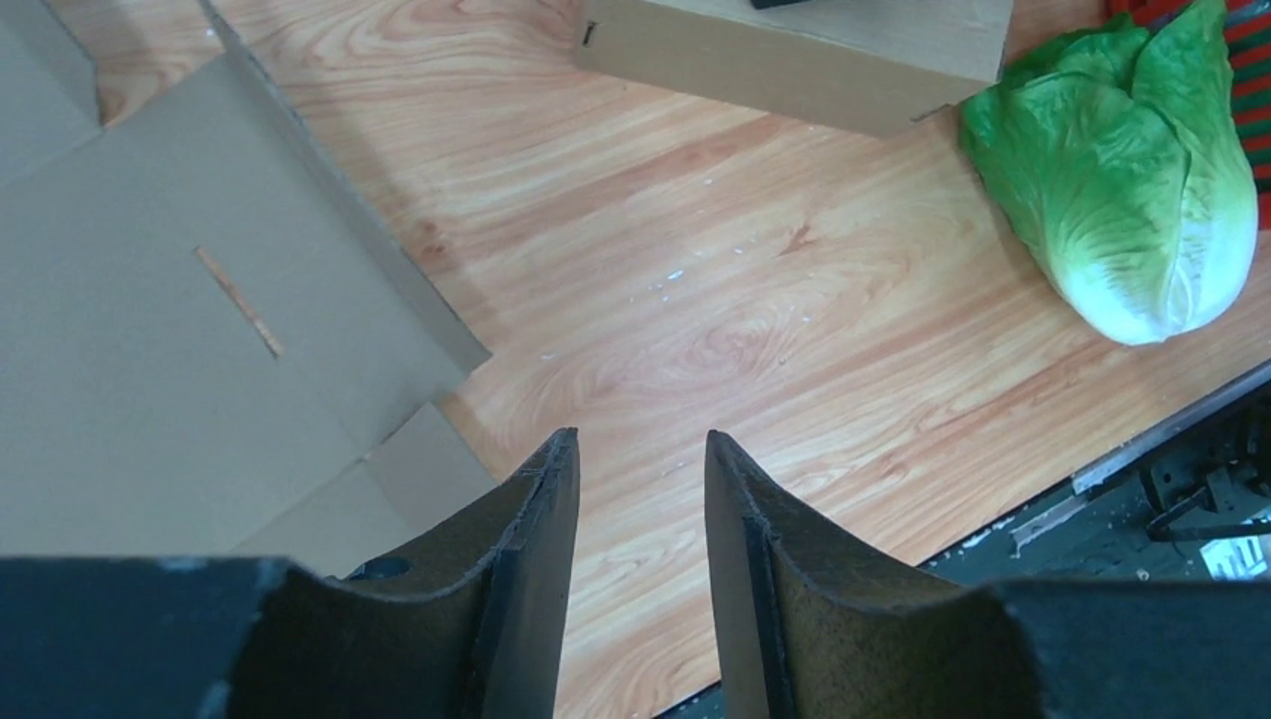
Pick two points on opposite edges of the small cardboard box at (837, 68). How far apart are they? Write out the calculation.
Actual size ~ 19.4 cm
Endpoints: (582, 68), (1000, 68)
Size in the image = 1000 - 582 = 418 px
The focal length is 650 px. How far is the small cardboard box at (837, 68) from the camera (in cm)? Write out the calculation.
Distance = focal length * actual size / size in the image = 650 * 19.4 / 418 = 30.2 cm
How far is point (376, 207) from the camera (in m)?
0.310
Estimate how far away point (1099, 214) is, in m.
0.318
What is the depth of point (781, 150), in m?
0.357
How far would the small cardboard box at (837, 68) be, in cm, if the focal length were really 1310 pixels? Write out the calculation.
Distance = focal length * actual size / size in the image = 1310 * 19.4 / 418 = 60.8 cm
